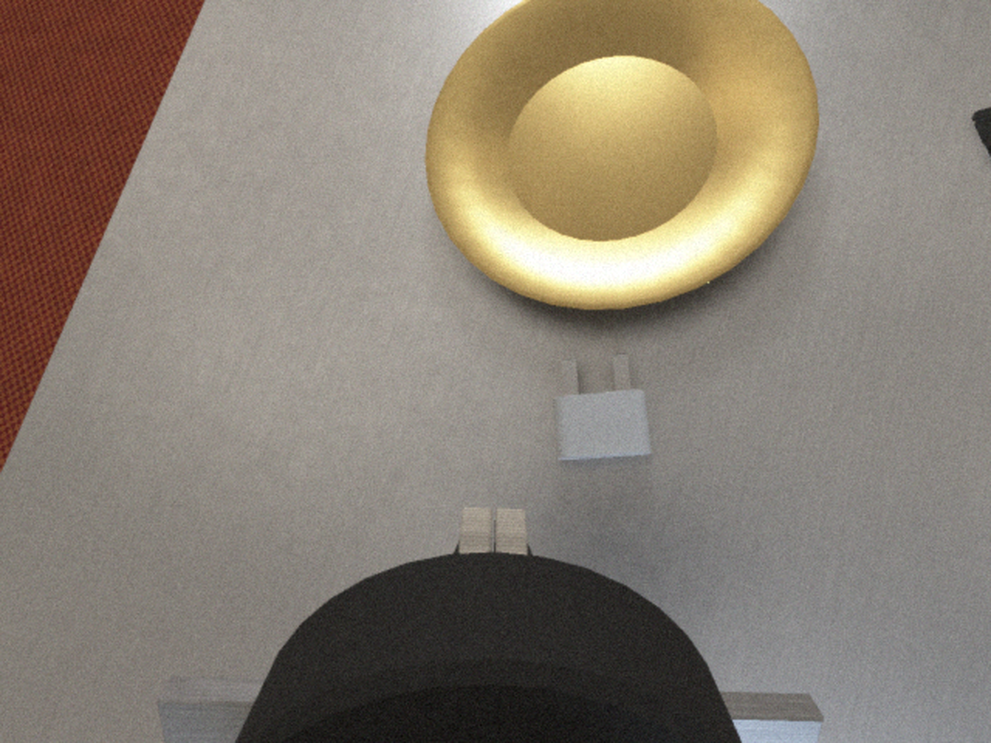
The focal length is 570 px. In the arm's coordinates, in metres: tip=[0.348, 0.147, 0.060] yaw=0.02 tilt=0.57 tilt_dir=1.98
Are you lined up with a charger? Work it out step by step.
Charger: at (600, 417)
Spot straight below the gripper: (536, 519)
Error right in the image ≈ 0.029 m
Error up in the image ≈ 0.042 m
Image right, in the arm's axes = (cos(yaw), sin(yaw)) = (cos(0.02), sin(0.02)) = (1.000, 0.020)
Image up, in the arm's axes = (-sin(yaw), cos(yaw)) = (-0.020, 1.000)
Move = error right * image right + error up * image up = 0.029 * (1.000, 0.020) + 0.042 * (-0.020, 1.000) = (0.028, 0.043) m
Goal = tip + move = (0.348, 0.147) + (0.028, 0.043) = (0.376, 0.190) m
Length of the move = sqrt(0.028^2 + 0.043^2) = 0.051 m
Lined up (within 0.02 m)? 0.051 >= 0.02, so no
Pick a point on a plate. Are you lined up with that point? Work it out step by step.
Plate: at (621, 146)
Spot straight below the gripper: (536, 519)
Error right in the image ≈ 0.040 m
Error up in the image ≈ 0.174 m
Image right, in the arm's axes = (cos(yaw), sin(yaw)) = (cos(0.02), sin(0.02)) = (1.000, 0.020)
Image up, in the arm's axes = (-sin(yaw), cos(yaw)) = (-0.020, 1.000)
Move = error right * image right + error up * image up = 0.040 * (1.000, 0.020) + 0.174 * (-0.020, 1.000) = (0.037, 0.175) m
Goal = tip + move = (0.348, 0.147) + (0.037, 0.175) = (0.385, 0.322) m
Length of the move = sqrt(0.037^2 + 0.175^2) = 0.179 m
Lined up (within 0.02 m)? 0.179 >= 0.02, so no
